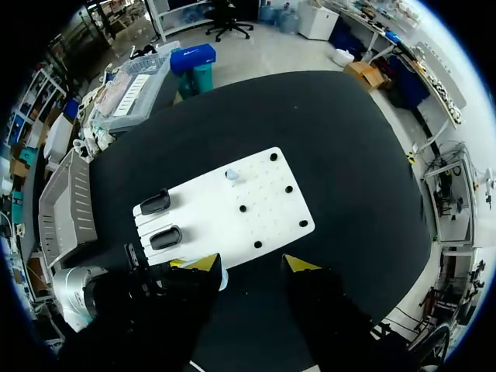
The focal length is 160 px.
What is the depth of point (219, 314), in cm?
23.2
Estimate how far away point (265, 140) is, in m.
0.290
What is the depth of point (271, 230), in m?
0.254
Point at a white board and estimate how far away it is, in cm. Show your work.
Location: (205, 203)
Endpoints: (203, 175), (240, 264)
Size in pixels = sqrt((240 - 203)**2 + (264 - 175)**2) = 96 px
Real size ~ 15.8 cm
Depth = focal length * real size / size in pixels = 160 * 15.8 / 96 = 26.3 cm
